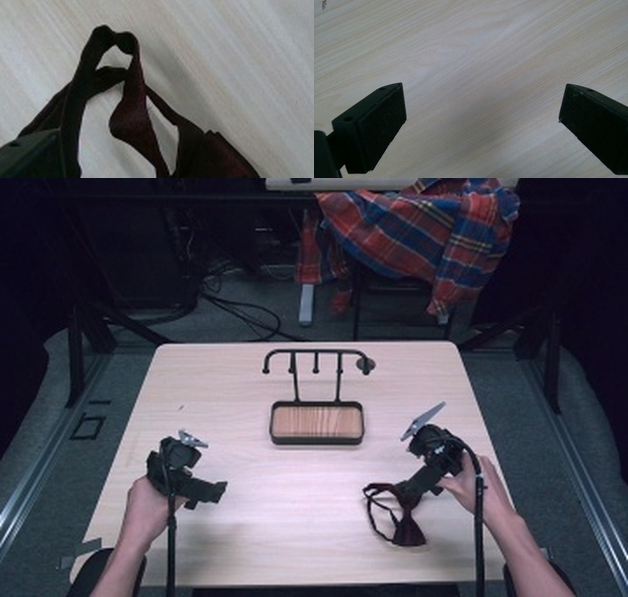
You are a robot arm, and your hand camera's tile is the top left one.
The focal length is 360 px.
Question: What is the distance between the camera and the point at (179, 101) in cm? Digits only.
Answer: 17.5

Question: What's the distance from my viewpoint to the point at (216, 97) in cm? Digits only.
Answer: 17.3

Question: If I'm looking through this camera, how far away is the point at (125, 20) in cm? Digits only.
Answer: 18.8

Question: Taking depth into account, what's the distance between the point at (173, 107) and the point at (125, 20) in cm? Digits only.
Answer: 5.1

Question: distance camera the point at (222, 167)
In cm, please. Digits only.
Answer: 15.9

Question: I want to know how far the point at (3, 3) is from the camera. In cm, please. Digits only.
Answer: 20.1

